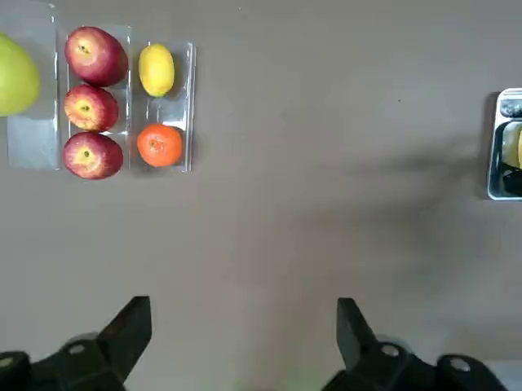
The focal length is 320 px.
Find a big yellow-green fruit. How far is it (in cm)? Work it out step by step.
Location: (19, 71)
Endpoints: (19, 46), (19, 112)
Size in pixels = 112 - 46 = 66 px
True size ≈ 8.3 cm
Distance = focal length × true size / size in pixels = 320 × 8.3 / 66 = 40.2 cm
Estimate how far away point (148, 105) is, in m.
0.587
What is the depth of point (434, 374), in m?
0.092
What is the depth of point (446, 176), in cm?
61.2
